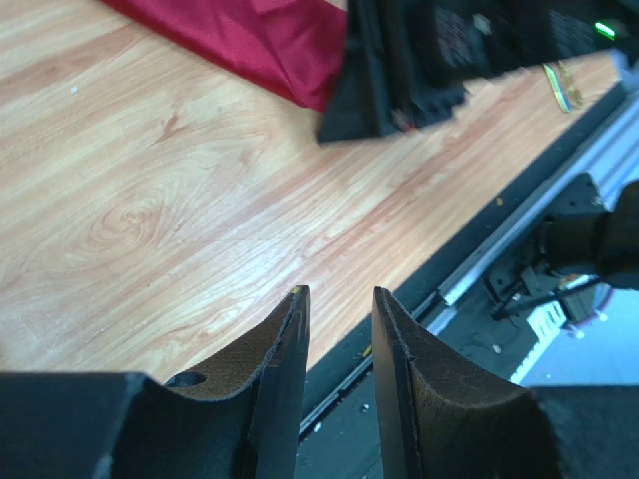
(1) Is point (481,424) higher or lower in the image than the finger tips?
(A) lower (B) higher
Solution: A
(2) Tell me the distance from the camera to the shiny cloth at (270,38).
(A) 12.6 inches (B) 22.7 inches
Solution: A
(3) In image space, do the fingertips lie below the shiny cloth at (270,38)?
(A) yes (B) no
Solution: A
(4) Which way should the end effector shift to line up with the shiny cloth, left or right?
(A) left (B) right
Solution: A
